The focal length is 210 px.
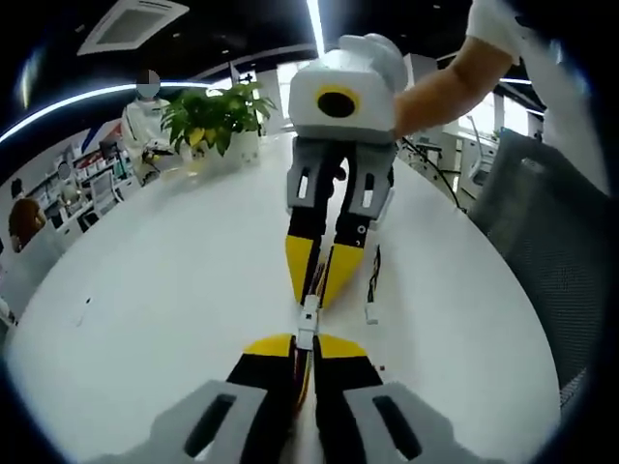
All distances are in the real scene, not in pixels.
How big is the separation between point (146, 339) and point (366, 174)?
248 millimetres

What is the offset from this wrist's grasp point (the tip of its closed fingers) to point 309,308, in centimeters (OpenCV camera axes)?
(0.4, -0.3, 1.1)

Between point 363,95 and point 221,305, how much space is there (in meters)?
0.201

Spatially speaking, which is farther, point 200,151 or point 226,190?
point 200,151

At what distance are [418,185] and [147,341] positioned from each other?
492 millimetres

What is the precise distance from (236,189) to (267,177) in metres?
0.088

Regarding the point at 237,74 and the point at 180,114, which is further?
the point at 237,74

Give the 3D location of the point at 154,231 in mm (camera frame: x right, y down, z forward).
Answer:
(-308, -17, 324)

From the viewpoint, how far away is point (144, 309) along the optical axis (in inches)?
6.51

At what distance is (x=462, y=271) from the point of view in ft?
0.552

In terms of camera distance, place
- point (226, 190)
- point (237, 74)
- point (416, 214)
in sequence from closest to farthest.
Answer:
point (416, 214), point (226, 190), point (237, 74)

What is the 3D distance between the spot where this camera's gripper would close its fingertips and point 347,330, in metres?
0.041

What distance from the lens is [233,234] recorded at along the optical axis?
0.896ft

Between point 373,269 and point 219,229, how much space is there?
8.93 inches

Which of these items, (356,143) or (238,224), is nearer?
(356,143)

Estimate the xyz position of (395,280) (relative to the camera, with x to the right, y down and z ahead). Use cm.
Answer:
(8.1, 3.8, 17.6)

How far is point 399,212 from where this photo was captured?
0.278m

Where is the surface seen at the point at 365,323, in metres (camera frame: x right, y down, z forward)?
(0.044, 0.065, 0.145)

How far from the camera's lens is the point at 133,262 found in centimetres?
24.3

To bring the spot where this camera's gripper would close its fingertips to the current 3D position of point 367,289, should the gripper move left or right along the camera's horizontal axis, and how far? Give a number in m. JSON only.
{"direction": "right", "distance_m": 0.055}

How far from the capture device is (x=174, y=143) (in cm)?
53.0

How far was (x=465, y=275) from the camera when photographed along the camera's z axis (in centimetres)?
16.3

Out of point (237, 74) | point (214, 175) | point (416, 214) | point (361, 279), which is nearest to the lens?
point (361, 279)

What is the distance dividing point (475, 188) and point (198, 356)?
321.0cm

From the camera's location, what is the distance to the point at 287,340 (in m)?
0.098

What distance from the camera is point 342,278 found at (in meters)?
0.138

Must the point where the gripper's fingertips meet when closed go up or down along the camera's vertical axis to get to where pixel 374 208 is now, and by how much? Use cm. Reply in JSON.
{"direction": "up", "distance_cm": 7.3}
